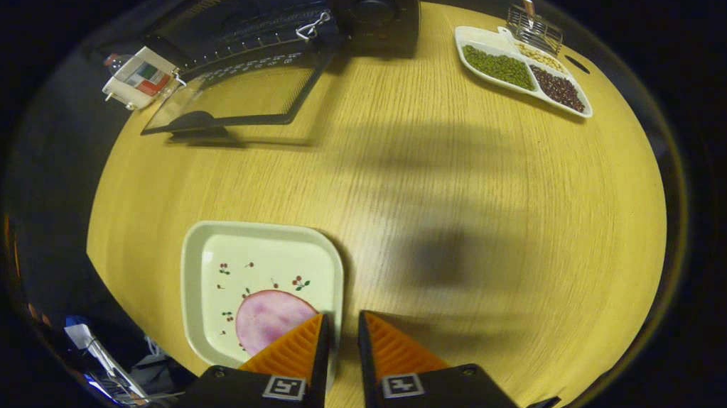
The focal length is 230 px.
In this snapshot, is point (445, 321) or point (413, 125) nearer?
point (445, 321)

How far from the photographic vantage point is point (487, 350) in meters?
0.110

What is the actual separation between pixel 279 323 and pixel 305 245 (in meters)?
0.069

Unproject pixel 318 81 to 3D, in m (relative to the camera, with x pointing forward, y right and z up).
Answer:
(0.198, -0.041, 0.142)

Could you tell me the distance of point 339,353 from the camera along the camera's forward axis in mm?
128

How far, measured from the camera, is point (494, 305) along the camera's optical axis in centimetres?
12.0

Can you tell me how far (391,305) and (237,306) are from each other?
122 mm

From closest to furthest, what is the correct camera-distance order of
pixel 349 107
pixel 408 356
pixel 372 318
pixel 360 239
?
pixel 408 356
pixel 372 318
pixel 360 239
pixel 349 107

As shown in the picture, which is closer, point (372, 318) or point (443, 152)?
point (372, 318)

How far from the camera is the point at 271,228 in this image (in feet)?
0.481

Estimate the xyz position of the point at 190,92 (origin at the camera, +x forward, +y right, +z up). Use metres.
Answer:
(0.205, -0.225, 0.183)

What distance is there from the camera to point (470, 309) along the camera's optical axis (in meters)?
0.123

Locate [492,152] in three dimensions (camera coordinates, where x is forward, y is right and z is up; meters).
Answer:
(0.150, 0.099, 0.046)

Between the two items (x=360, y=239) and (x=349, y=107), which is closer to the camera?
(x=360, y=239)

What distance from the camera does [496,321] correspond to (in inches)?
4.59

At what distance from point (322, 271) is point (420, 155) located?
0.376 feet

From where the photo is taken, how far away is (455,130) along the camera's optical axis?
0.159m

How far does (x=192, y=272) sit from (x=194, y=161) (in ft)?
0.452

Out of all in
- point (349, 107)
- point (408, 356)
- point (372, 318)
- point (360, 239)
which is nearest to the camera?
point (408, 356)

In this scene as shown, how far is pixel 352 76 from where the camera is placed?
19.3 cm

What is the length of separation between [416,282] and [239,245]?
13.7 centimetres

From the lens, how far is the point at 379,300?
13.5cm

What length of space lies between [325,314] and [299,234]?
6.3 centimetres
